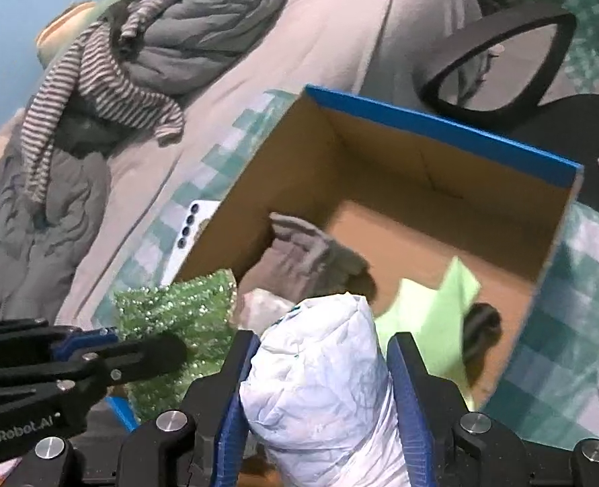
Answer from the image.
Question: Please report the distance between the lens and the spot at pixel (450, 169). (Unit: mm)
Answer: 302 millimetres

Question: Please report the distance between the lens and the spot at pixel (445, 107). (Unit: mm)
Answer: 554 millimetres

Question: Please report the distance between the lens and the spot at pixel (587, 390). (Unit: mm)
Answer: 237 millimetres

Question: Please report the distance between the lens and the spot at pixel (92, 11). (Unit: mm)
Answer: 1326 millimetres

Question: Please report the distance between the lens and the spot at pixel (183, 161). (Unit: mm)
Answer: 964 millimetres

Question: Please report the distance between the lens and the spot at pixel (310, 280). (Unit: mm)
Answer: 323 millimetres

